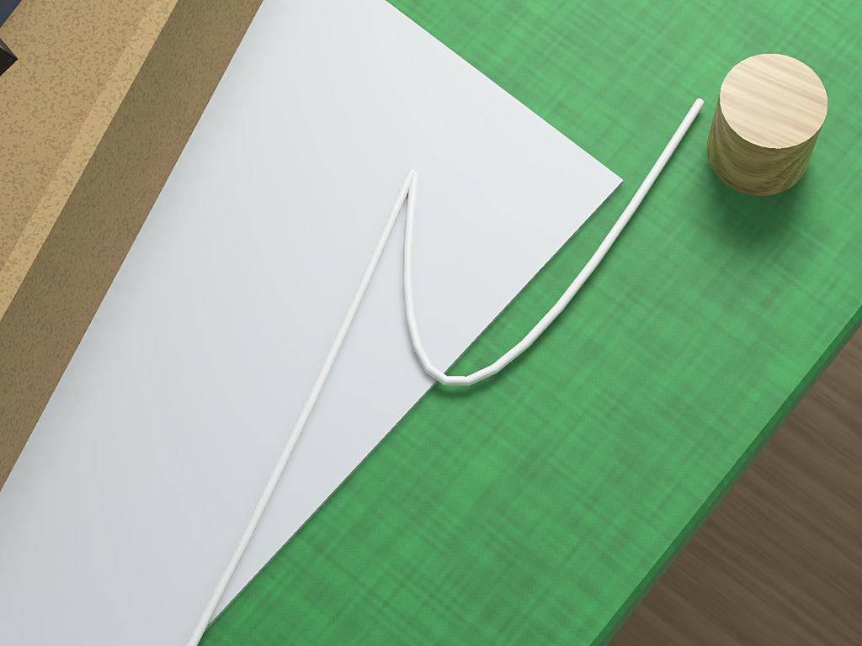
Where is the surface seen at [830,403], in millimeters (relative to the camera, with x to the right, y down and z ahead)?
(273, 55, 1400)

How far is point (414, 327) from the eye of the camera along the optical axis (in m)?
0.684

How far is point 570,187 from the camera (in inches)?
27.83

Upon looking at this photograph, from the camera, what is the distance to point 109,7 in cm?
73.1

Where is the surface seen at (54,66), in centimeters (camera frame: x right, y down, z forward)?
(-13.3, -9.1, 72.2)

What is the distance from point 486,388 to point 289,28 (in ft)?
0.503

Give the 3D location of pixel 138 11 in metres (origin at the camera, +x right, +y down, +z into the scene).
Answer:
(-0.104, -0.111, 0.731)

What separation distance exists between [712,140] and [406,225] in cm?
10.9

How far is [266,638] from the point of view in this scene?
64.9 cm

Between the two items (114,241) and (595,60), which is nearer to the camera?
(114,241)

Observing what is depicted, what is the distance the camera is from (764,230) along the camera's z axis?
27.69 inches

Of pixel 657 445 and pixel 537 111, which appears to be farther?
pixel 537 111

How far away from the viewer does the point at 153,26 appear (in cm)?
64.5

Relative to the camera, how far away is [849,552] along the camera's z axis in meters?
1.360

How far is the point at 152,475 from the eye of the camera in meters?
0.667

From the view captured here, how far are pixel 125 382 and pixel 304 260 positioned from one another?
7.3cm

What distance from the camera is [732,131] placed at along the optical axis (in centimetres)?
67.9

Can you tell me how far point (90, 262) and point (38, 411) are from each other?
0.173 feet

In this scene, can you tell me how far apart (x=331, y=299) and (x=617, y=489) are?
116mm

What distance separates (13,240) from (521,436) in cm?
18.5
